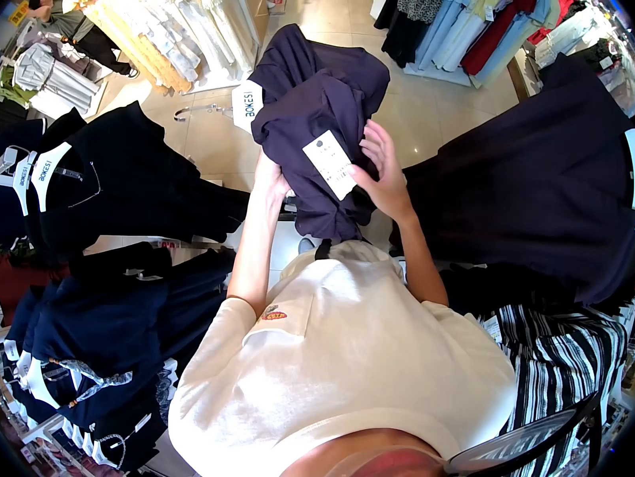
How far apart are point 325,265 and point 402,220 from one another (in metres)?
0.156

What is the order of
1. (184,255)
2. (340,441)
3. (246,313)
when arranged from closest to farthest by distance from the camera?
(340,441)
(246,313)
(184,255)

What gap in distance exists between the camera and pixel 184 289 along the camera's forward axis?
0.765m

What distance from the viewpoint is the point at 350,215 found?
0.448 m

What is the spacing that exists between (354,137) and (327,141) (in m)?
0.055

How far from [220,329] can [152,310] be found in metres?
0.465

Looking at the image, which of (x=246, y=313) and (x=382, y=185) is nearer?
(x=382, y=185)

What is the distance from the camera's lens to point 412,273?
0.385m

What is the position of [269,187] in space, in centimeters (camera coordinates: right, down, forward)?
(-7.2, -7.5, 35.5)

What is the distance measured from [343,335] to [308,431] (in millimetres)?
134

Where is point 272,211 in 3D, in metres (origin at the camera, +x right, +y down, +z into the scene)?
(-0.070, -0.042, 0.378)

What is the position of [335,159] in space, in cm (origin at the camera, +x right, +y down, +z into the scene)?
(2.6, -11.0, 32.9)

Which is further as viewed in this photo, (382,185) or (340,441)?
(382,185)

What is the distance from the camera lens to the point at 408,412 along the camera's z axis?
0.160 metres

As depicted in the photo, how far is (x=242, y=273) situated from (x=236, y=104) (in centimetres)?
27.7

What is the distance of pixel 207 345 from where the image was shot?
0.271 meters

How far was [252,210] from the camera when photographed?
37.0 centimetres

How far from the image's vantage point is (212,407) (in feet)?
0.592

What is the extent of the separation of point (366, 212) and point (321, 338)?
0.952ft

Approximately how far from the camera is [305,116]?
0.941 ft

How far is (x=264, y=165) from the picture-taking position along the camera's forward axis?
34.1 centimetres

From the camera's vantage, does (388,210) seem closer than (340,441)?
No

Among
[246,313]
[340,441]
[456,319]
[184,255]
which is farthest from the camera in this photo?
[184,255]
